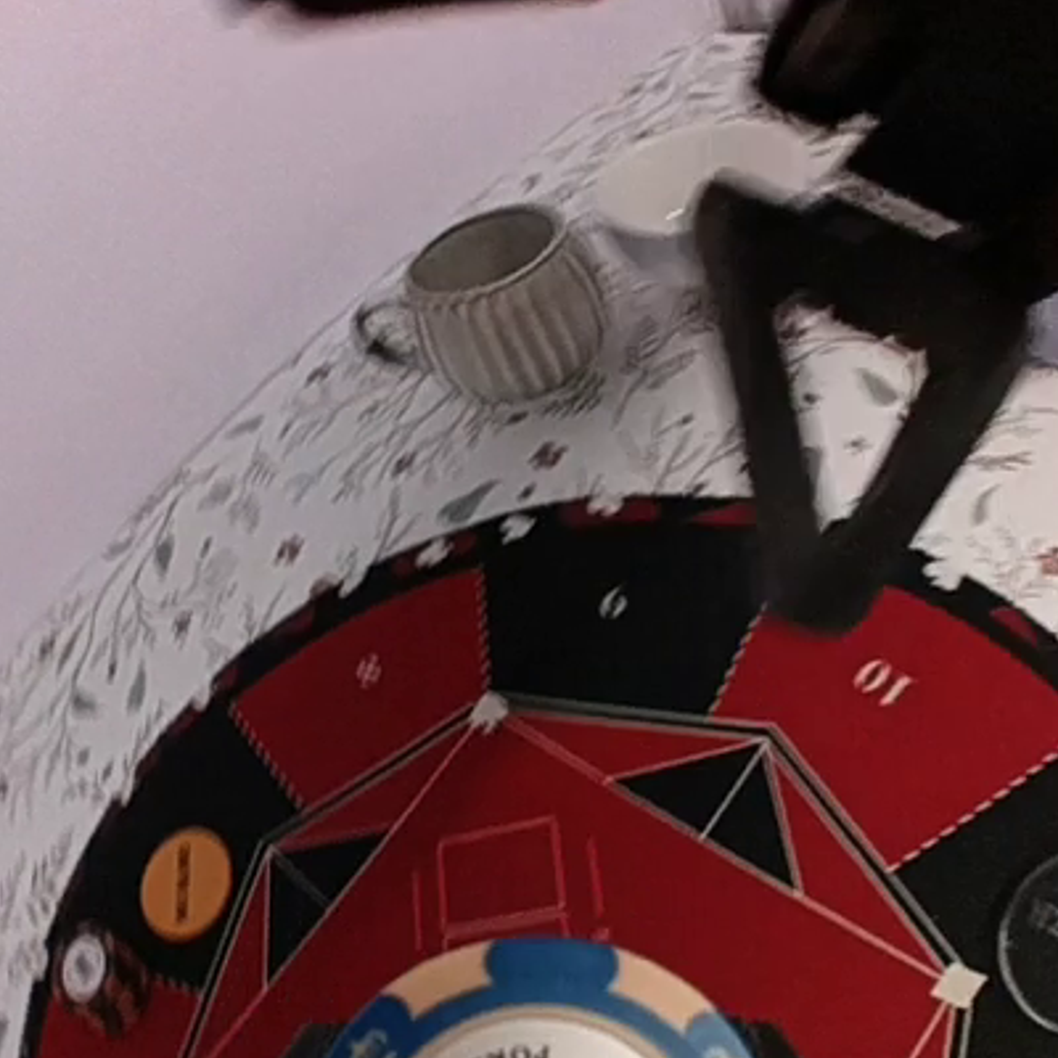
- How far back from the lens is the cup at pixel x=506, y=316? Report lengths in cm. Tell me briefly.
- Seen from the camera, the cup at pixel x=506, y=316 lies at a depth of 40 cm.
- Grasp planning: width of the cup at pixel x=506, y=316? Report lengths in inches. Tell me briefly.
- The real-world width of the cup at pixel x=506, y=316 is close to 4 in.
